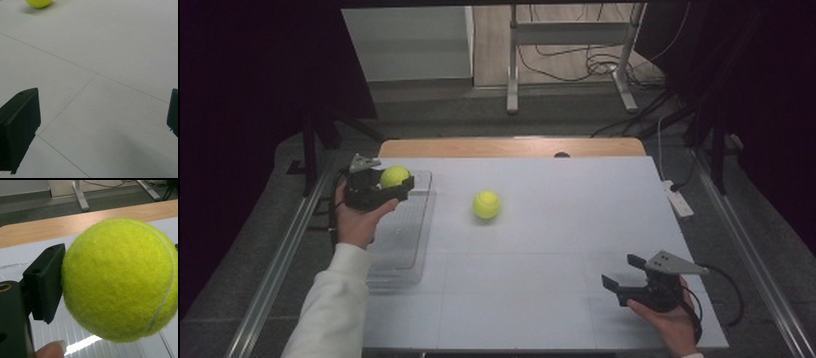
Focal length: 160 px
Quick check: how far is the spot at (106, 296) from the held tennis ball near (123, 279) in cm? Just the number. 1.2
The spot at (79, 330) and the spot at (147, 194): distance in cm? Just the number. 192.4
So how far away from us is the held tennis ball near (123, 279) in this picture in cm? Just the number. 7.6
